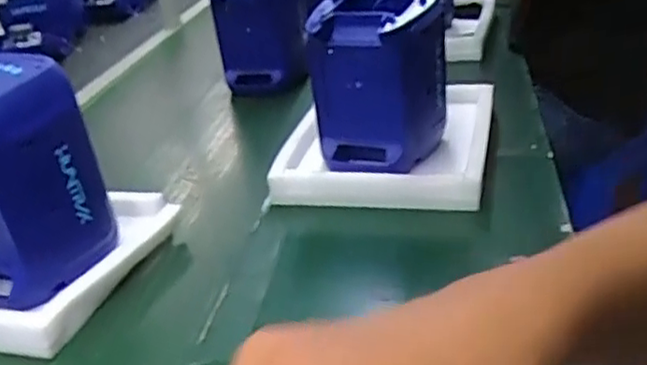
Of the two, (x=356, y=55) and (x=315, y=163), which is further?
(x=315, y=163)

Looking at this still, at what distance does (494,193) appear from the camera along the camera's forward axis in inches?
36.89

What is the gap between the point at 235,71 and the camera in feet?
5.008

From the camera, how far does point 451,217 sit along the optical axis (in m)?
0.898

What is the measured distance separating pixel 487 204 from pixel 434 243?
0.306 feet

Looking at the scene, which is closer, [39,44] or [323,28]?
[323,28]

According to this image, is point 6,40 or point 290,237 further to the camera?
point 6,40

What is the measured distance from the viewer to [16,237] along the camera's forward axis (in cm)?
75.4

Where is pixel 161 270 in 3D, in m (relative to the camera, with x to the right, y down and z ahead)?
(-0.224, 0.121, 0.949)

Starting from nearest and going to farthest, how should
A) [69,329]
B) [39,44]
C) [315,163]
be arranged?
[69,329], [315,163], [39,44]

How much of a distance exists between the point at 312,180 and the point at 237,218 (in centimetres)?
15.0

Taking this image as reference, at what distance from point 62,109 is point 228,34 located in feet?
2.437

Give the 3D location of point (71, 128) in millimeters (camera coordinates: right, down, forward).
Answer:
(-287, -61, 787)

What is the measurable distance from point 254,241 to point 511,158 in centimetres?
39.7

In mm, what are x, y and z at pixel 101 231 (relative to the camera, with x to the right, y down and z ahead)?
(-271, 60, 838)

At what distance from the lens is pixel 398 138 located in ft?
3.097

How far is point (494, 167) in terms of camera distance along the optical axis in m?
1.002

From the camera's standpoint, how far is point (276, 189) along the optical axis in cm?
96.8

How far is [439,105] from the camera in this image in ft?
3.097

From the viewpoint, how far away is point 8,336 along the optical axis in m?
0.737

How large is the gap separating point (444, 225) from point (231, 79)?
776mm

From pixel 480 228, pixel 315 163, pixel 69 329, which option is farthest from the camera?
pixel 315 163

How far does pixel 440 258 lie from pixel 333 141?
223 mm
